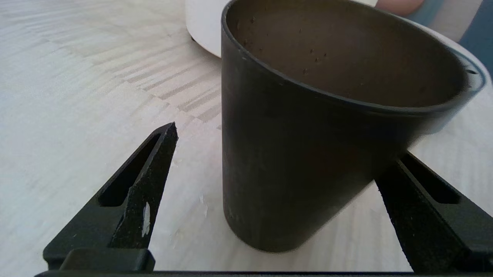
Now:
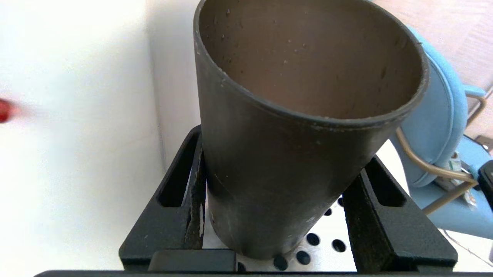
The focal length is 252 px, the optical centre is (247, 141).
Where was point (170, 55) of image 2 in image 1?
out of view
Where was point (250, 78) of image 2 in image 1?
out of view
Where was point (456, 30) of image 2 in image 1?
out of view
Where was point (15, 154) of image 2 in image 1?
out of view
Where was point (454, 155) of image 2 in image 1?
out of view
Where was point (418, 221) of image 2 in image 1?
on the gripper
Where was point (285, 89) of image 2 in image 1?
out of view
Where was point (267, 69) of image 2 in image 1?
out of view
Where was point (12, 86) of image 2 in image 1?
out of view
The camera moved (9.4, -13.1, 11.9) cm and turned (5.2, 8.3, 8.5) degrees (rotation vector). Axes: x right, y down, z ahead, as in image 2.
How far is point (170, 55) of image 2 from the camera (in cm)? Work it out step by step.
Same point in image 1: out of view, so can't triangulate
Depth by eye ≈ 9.0 cm
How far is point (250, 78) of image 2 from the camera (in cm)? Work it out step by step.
Same point in image 1: out of view, so can't triangulate
Depth by eye ≈ 15.1 cm
